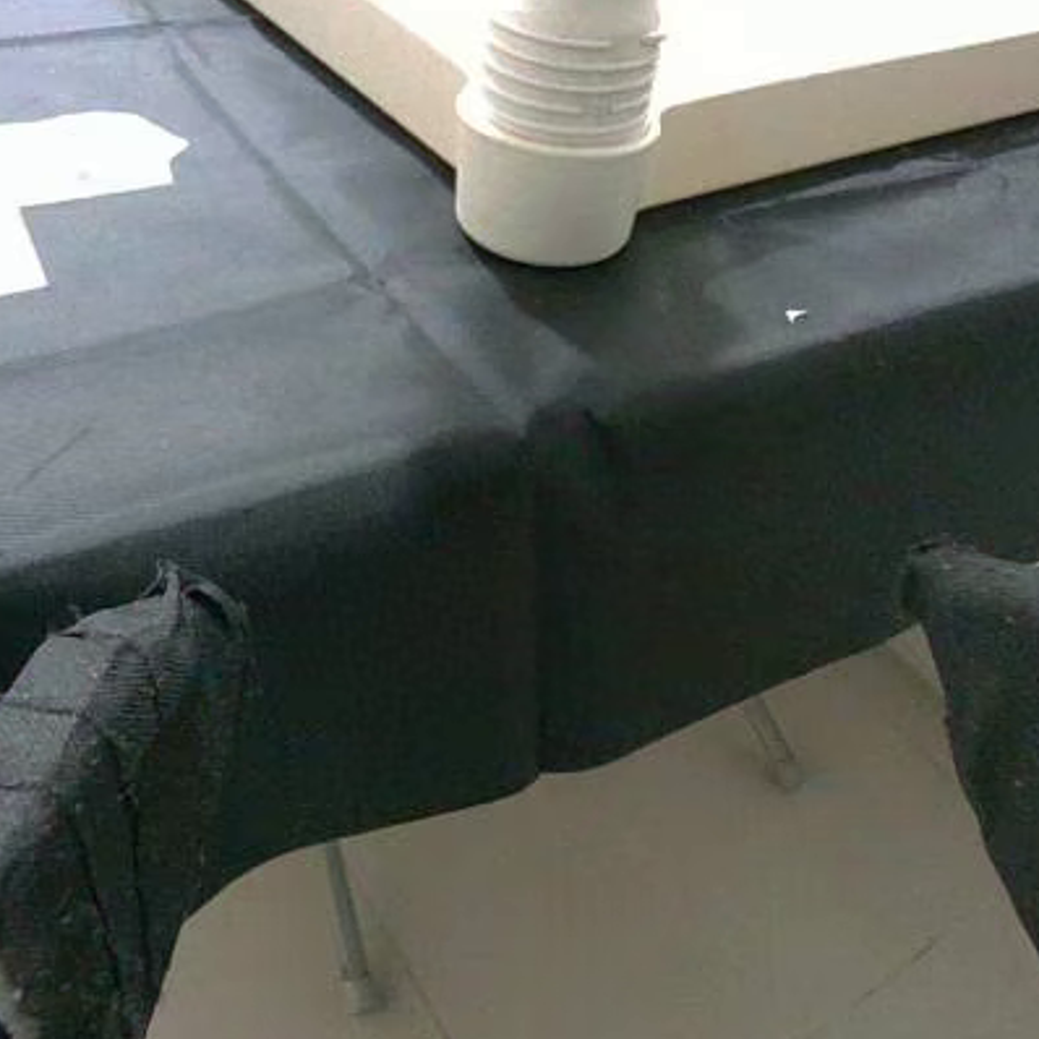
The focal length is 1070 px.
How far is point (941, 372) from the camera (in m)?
0.32
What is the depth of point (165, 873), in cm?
8.2
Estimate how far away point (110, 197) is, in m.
0.31
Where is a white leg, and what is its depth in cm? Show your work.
Position in the image: (559, 131)
Opposite edges: (483, 68), (652, 78)
Span in the image = sqrt((652 - 483)^2 + (78 - 68)^2) = 169 px
Real span: about 4.7 cm
Depth = focal length * real span / span in the image = 1070 * 4.7 / 169 = 29.8 cm
